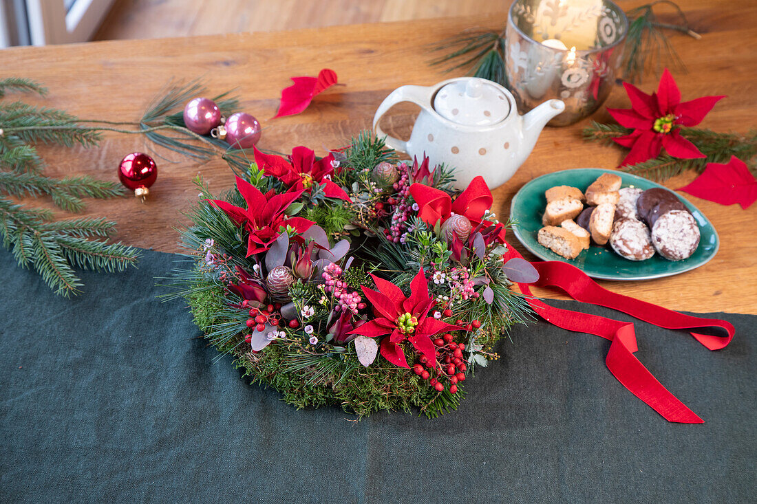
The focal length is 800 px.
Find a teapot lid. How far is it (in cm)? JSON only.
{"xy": [471, 102], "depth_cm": 89.8}
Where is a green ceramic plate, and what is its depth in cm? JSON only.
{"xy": [595, 253], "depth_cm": 91.6}
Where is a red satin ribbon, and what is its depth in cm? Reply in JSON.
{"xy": [621, 332], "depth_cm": 84.6}
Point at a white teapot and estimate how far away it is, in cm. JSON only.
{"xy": [468, 127], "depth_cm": 89.2}
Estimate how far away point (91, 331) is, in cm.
84.9
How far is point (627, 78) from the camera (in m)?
1.164
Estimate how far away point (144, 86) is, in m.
1.100
